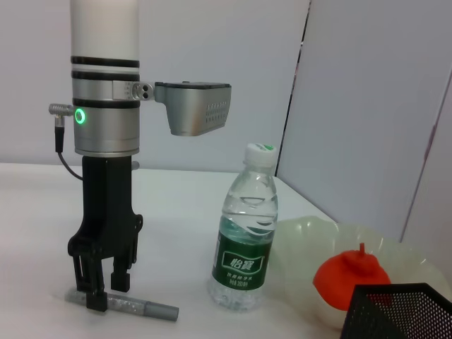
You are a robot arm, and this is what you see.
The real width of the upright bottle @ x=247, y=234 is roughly 58 millimetres.
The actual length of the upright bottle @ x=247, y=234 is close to 178 millimetres.
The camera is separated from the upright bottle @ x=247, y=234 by 435 millimetres.
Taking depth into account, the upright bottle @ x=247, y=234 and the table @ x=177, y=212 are 272 millimetres apart.
